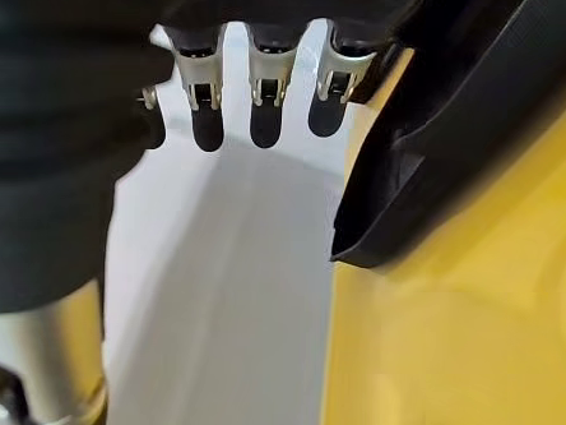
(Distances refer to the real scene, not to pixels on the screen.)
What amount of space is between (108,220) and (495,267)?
0.596ft

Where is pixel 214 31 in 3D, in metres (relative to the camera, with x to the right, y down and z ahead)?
(-0.024, -0.064, 0.139)

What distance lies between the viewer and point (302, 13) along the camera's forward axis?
8.4cm

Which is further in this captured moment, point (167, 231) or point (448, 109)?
point (167, 231)

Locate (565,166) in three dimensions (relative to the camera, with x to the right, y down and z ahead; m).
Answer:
(0.110, -0.018, 0.171)

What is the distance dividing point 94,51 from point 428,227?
25.3cm

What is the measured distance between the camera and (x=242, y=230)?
2.589ft

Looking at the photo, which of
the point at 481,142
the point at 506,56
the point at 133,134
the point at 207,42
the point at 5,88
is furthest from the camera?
the point at 481,142

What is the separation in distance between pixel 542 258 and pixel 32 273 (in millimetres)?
176

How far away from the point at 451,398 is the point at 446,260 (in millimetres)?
74

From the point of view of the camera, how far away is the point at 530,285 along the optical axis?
169 mm

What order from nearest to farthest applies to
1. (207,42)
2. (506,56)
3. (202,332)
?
(207,42), (506,56), (202,332)

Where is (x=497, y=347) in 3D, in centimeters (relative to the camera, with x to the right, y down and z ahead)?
(8.7, 5.6, 17.6)

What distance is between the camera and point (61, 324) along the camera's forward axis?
64 mm

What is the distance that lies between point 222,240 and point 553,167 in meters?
0.64

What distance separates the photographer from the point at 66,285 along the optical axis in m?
0.06

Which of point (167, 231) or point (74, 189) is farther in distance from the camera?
point (167, 231)

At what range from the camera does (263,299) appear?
734 mm

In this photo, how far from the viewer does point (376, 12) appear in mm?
86

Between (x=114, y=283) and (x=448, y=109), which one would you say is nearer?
(x=448, y=109)

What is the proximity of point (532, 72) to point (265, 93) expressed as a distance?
0.376 feet

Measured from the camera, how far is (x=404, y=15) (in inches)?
3.62

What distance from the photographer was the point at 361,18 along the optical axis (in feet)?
0.29
